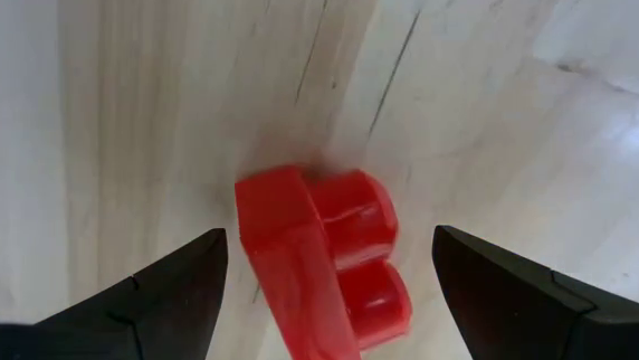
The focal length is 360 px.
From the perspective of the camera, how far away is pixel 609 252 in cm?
14.1

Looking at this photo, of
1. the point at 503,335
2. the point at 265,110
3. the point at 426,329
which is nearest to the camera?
the point at 503,335

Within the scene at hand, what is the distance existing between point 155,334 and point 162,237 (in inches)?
2.27

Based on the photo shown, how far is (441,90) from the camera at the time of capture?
0.10m

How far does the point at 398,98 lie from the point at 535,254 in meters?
0.08

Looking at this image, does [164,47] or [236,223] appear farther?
[236,223]

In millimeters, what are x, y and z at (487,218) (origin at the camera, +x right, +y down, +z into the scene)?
(57, 13, 127)

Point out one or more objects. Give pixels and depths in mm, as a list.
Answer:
- red block [323, 271]: 86 mm

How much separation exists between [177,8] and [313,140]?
0.05 meters

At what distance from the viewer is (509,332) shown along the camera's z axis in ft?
0.26

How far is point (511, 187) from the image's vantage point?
0.12 metres

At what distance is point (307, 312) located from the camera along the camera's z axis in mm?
90

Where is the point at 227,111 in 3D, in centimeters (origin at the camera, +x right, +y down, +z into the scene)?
(-2.5, -1.9, 10.0)

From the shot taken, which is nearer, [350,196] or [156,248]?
[350,196]

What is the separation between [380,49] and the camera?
0.321 ft

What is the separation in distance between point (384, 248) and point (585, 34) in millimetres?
81

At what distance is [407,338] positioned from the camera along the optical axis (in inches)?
5.85

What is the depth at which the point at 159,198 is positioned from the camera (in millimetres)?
108
